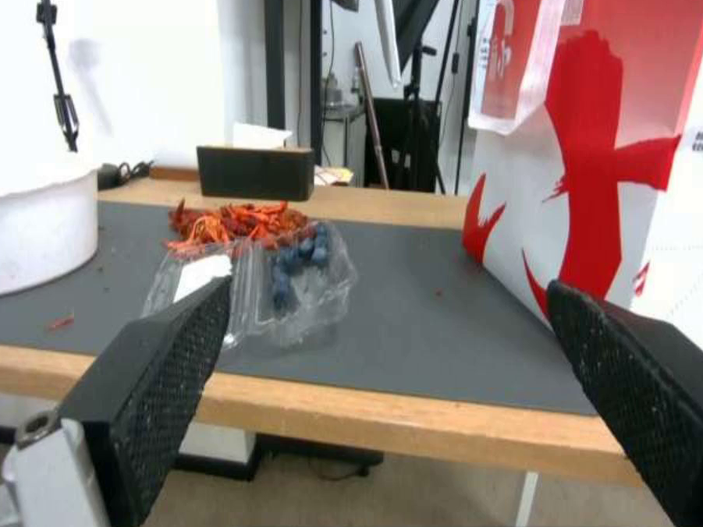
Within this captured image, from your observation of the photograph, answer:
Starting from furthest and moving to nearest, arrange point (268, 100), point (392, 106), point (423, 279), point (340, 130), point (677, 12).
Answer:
point (392, 106) → point (340, 130) → point (268, 100) → point (423, 279) → point (677, 12)

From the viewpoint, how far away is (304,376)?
324 mm

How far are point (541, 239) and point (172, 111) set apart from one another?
0.861m

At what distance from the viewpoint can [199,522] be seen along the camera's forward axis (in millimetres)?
1112

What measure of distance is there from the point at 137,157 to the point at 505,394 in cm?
97.7

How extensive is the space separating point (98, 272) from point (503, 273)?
0.508 m

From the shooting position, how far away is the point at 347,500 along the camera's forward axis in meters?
1.189

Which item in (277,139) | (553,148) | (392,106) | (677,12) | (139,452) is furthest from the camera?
(392,106)

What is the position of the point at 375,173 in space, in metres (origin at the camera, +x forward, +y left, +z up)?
(2.960, -0.191, 0.522)

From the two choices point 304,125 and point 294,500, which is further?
point 304,125

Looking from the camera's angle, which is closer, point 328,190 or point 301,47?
point 328,190

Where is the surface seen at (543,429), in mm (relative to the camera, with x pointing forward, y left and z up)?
(280, -145, -94)

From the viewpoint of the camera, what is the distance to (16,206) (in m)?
0.395

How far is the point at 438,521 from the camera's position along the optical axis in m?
1.137

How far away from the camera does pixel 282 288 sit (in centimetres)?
42.0

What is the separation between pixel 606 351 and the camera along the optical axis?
9.1 cm

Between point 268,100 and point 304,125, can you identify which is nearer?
point 268,100

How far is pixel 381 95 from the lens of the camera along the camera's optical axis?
2.815m

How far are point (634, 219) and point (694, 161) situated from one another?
4.7 cm

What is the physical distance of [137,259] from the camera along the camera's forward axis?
0.513m

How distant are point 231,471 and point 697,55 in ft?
4.308

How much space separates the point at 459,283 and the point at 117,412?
457 mm

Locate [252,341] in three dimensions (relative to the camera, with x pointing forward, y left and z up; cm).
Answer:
(36.5, 9.5, -5.6)
